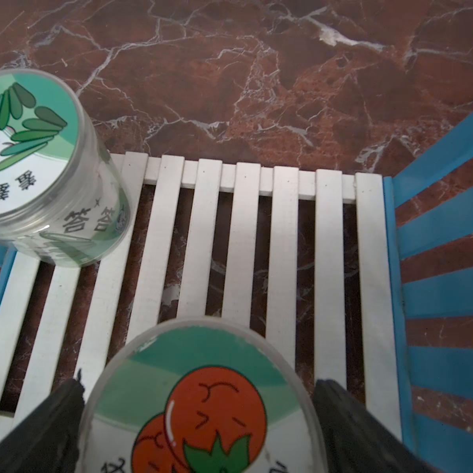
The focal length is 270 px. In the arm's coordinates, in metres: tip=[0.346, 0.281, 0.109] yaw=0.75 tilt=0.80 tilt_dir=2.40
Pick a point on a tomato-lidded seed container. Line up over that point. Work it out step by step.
Tomato-lidded seed container: at (209, 409)
Going straight down, the gripper lands at: (199, 390)
Gap right in the image ≈ 0.004 m
Gap up in the image ≈ -0.005 m
Image right, in the arm's axes = (cos(yaw), sin(yaw)) = (cos(0.75), sin(0.75)) = (0.732, 0.682)
Image up, in the arm's axes = (-sin(yaw), cos(yaw)) = (-0.682, 0.732)
Move = gap right * image right + gap up * image up = 0.004 * (0.732, 0.682) + (-0.005) * (-0.682, 0.732) = (0.006, -0.001) m
Goal = tip + move = (0.346, 0.281) + (0.006, -0.001) = (0.352, 0.280) m
Distance to move = sqrt(0.006^2 + (-0.001)^2) = 0.006 m
Lined up before moving (within 0.02 m)? 0.006 < 0.02, so yes
